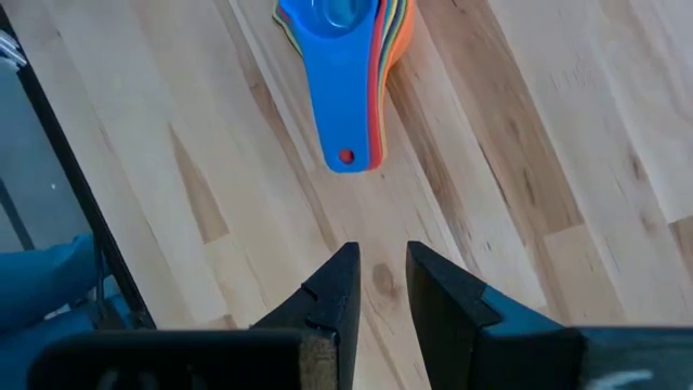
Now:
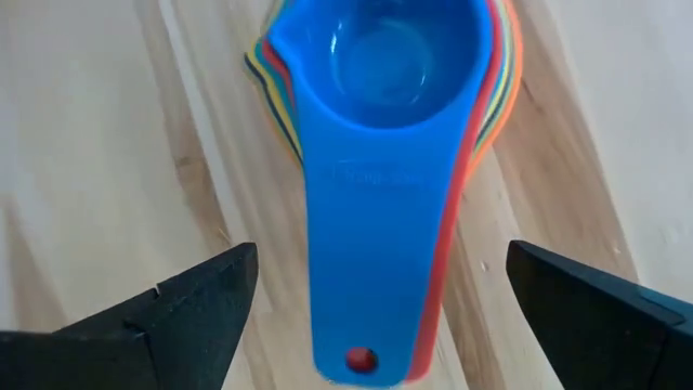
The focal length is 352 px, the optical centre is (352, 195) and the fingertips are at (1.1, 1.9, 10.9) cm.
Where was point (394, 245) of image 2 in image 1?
[349, 93]
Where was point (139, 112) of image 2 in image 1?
[225, 61]
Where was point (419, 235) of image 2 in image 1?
[359, 85]
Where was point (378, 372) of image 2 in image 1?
[355, 161]
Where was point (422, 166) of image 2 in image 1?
[355, 52]
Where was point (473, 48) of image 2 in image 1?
out of view
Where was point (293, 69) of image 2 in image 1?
[293, 17]
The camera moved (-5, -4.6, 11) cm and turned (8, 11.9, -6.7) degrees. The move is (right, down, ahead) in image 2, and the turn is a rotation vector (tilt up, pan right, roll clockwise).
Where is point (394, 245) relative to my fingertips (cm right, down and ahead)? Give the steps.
Match in image 1: (349, 93)
Lens distortion: small
Corrected for the turn = (349, 93) rotated by (-8, -11.9, 6.7) degrees = (285, 139)
Disparity in x = 285 - 394 = -109 px
Pixels from centre = 285 - 352 = -67 px
Depth = (focal length * move right - pixels from centre * move ahead) / disparity = (352 * (-5) - (-67) * 11) / (-109) = (-1760 - (-737)) / (-109) = -1023 / (-109) = 9.4 cm
Right of the camera = (x - centre x) * depth / focal length = (394 - 352) * 9.4 / 352 = 1.1 cm
Down from the camera = (y - centre y) * depth / focal length = (245 - 195) * 9.4 / 352 = 1.3 cm
From the fingertips = (right, down, depth) - fingertips = (1.1, 1.3, 9.4) - (1.1, 1.9, 10.9) = (0.0, -0.6, -1.5) cm
Between the fingers? maybe
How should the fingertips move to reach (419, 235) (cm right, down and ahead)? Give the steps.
Match in image 1: (359, 85)
Lens distortion: small
Corrected for the turn = (359, 85) rotated by (-8, -11.9, 6.7) degrees = (296, 133)
Disparity in x = 296 - 419 = -123 px
Pixels from centre = 296 - 352 = -56 px
Depth = (focal length * move right - pixels from centre * move ahead) / disparity = (352 * (-5) - (-56) * 11) / (-123) = (-1760 - (-616)) / (-123) = -1144 / (-123) = 9.3 cm
Right of the camera = (x - centre x) * depth / focal length = (419 - 352) * 9.3 / 352 = 1.8 cm
Down from the camera = (y - centre y) * depth / focal length = (235 - 195) * 9.3 / 352 = 1.1 cm
From the fingertips = (right, down, depth) - fingertips = (1.8, 1.1, 9.3) - (1.1, 1.9, 10.9) = (0.7, -0.8, -1.6) cm
Between the fingers? maybe
